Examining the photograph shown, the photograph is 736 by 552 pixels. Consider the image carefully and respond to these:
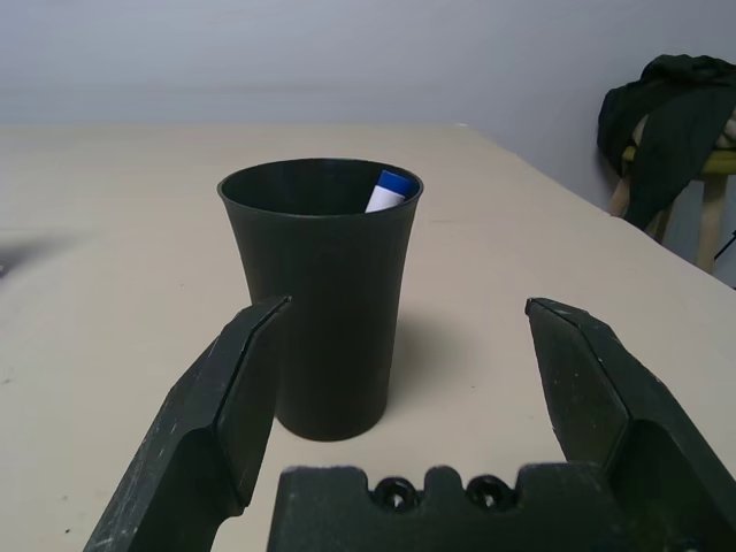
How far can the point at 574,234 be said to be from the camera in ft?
1.456

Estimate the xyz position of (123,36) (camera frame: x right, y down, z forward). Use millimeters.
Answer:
(-622, -621, 1166)

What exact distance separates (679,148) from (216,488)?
52.76 inches

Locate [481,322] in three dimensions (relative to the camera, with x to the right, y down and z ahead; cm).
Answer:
(7.9, 3.2, 30.2)

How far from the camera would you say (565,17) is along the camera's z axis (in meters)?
1.241

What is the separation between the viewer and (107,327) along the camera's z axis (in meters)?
0.293

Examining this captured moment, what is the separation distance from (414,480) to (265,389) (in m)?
0.114

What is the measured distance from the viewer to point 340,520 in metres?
0.057

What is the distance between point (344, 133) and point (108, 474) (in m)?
0.818

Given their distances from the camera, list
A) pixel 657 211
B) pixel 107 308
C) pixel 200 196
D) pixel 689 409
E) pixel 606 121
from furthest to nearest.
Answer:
pixel 606 121
pixel 657 211
pixel 200 196
pixel 107 308
pixel 689 409

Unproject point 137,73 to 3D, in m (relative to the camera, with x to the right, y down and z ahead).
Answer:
(-0.606, -0.543, 1.207)

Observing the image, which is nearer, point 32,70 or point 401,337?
point 401,337

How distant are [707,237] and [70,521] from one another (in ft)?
5.119

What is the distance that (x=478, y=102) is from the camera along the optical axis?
1330 millimetres

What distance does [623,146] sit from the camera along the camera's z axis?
4.165ft

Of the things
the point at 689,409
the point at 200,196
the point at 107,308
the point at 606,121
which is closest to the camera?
the point at 689,409

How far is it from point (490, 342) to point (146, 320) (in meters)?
0.225

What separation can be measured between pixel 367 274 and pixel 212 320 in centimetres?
16.6

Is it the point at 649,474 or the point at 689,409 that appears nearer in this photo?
the point at 649,474

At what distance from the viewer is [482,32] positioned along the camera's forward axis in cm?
124.1

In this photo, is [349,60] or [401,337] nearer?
[401,337]

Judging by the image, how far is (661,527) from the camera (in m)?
0.073

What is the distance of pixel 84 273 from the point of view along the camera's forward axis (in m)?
0.363
